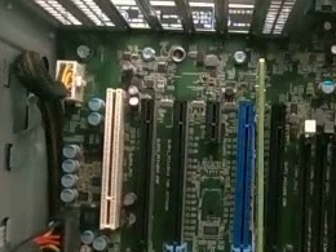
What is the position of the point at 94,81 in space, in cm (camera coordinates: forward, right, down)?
(33.6, -4.6, -2.8)

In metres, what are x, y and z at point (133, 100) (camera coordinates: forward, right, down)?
(0.320, -0.020, -0.016)

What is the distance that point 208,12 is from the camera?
0.280 meters

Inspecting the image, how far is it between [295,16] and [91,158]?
0.508 feet

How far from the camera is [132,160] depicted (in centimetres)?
33.0

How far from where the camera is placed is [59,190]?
33.4cm

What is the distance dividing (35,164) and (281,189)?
15.0 cm

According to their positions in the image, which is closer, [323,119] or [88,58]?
[323,119]

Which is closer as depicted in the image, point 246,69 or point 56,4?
point 56,4

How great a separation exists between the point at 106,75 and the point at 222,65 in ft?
0.246

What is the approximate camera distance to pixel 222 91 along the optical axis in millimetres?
326

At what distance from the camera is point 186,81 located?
330 mm

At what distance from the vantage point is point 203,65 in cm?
32.9

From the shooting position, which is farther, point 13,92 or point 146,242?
point 146,242

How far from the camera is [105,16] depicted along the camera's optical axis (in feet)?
0.993

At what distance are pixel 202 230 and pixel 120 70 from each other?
115 mm

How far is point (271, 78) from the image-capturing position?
0.323 meters
